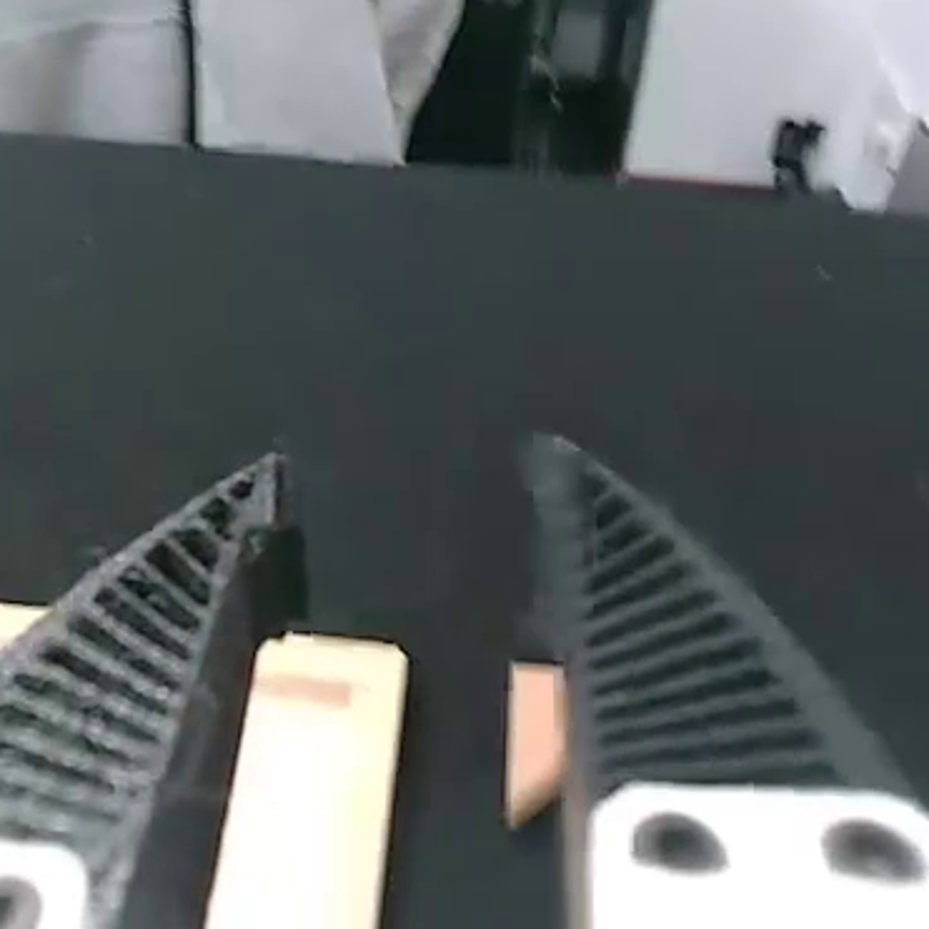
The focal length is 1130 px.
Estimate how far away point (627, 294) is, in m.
0.38
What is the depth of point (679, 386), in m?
0.34
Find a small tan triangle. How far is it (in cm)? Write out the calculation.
Pixel: (532, 739)
Opposite edges: (534, 815), (539, 665)
Span in pixels = sqrt((539 - 534)^2 + (815 - 665)^2) = 150 px
Actual span: about 3.3 cm
Depth = focal length * actual span / span in pixels = 1130 * 3.3 / 150 = 24.9 cm
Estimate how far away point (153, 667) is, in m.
0.09
